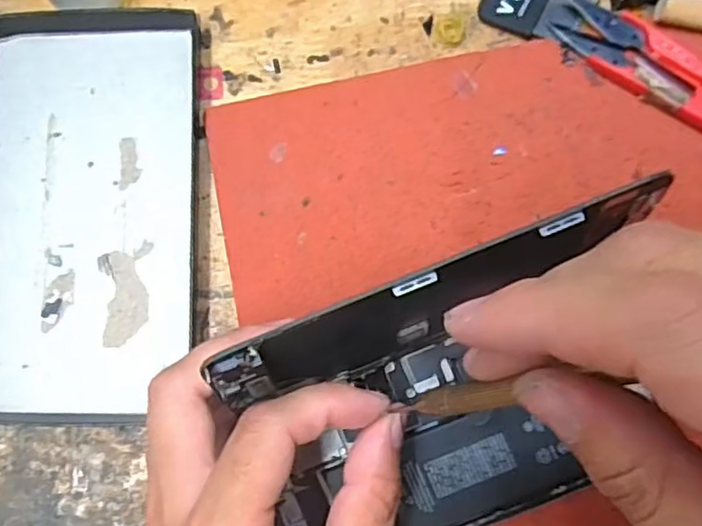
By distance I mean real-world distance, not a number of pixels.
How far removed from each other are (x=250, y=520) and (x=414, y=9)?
22.9 centimetres

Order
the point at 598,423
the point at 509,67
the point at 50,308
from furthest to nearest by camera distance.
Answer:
the point at 509,67 → the point at 50,308 → the point at 598,423

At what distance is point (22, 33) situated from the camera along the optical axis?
0.926ft

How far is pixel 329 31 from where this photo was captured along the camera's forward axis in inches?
11.82

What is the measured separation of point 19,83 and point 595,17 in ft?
0.812

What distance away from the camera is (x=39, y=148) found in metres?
0.275

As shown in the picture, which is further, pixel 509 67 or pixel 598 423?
pixel 509 67

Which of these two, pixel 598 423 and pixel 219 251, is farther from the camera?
pixel 219 251

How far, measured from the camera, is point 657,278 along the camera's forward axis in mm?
124

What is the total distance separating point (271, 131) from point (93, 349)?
0.121 metres

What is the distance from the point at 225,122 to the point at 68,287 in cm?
9.9

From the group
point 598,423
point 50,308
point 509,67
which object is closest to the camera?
point 598,423

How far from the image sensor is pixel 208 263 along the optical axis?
27.7cm

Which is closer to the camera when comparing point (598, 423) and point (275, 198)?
point (598, 423)

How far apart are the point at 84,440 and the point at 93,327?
49 millimetres

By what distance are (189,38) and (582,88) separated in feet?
0.544

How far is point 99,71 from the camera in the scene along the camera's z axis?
0.284 m

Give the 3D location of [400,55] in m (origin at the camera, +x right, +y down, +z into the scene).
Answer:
(0.019, -0.089, 0.299)

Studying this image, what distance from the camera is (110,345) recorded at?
264mm

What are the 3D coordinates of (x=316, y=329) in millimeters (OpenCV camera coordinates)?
(-14, 25, 239)

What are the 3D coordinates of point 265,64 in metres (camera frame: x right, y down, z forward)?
(-0.039, -0.087, 0.295)

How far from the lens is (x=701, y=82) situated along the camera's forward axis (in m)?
0.289

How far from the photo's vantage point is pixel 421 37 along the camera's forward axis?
301mm
